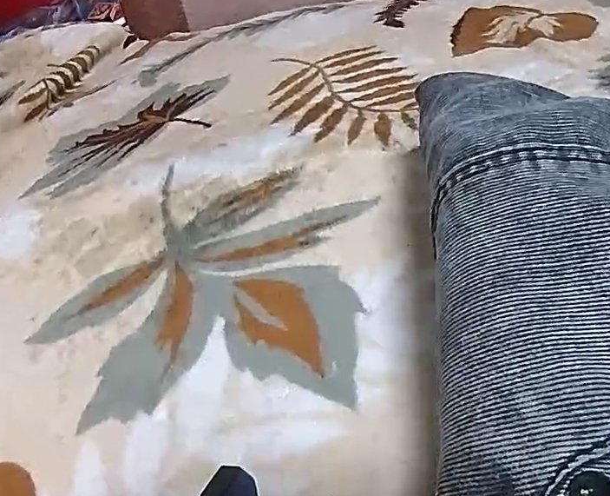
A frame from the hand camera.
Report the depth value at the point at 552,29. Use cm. I'd say 37.2 cm.
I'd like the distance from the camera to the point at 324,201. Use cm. Maybe 24.0 cm.
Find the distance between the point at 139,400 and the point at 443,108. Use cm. 15.0 cm or so.
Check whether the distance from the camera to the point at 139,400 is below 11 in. Yes
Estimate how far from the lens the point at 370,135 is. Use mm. Its depth is about 278 mm.
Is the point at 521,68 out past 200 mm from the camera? Yes
